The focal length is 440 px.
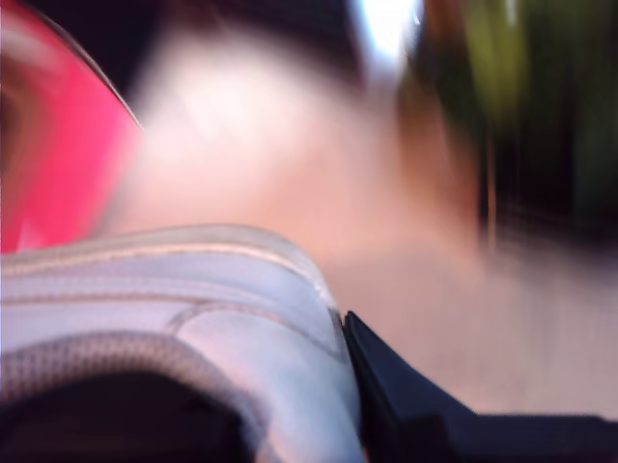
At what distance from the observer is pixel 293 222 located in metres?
0.373

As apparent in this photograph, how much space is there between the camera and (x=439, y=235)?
0.367 meters

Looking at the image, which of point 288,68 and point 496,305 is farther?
point 288,68

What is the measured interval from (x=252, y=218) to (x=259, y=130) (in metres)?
0.084

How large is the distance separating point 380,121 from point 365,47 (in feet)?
0.220

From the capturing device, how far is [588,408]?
328 mm

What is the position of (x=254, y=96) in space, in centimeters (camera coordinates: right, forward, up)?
(-5.6, 40.8, 12.5)

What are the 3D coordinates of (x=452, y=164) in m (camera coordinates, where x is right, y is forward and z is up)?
(0.120, 0.385, 0.059)

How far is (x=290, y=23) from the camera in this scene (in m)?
0.422

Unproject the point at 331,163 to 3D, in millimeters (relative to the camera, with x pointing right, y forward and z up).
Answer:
(15, 387, 60)

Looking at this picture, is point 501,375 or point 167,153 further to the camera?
point 167,153

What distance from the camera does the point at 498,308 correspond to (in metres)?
0.350

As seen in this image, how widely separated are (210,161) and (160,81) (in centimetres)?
9.8

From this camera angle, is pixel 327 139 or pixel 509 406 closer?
pixel 509 406

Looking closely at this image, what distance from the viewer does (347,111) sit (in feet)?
1.316

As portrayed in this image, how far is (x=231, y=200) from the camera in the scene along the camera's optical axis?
1.246 ft

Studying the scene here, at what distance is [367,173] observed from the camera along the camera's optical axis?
1.260 feet

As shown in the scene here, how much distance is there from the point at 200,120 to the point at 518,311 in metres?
0.317

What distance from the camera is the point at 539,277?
357 mm

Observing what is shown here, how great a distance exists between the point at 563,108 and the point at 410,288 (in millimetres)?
174

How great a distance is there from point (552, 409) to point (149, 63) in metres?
0.453
